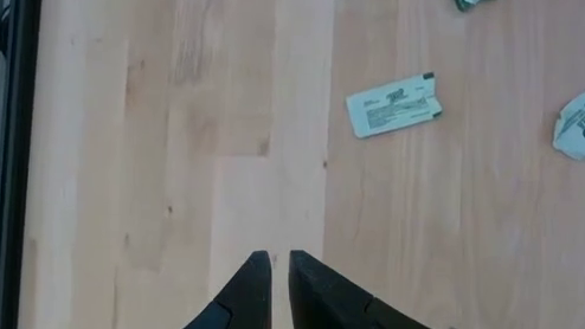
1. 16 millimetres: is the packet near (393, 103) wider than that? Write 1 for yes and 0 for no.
1
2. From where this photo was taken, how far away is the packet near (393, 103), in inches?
11.1
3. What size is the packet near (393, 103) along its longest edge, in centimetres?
6.2
